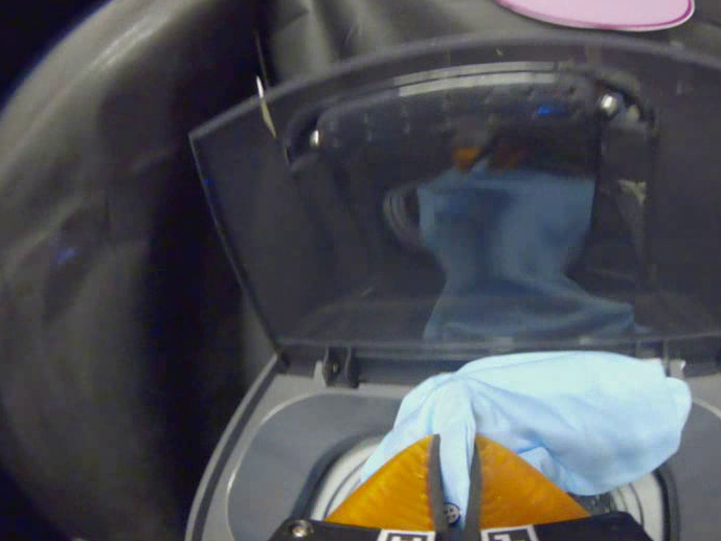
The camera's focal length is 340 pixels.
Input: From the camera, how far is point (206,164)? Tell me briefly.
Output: About 25.7 centimetres from the camera.
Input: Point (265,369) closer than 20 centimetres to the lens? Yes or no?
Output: no
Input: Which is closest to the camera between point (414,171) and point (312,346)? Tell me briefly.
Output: Point (414,171), it seems.
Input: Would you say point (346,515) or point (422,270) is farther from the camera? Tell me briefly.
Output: It's point (422,270).
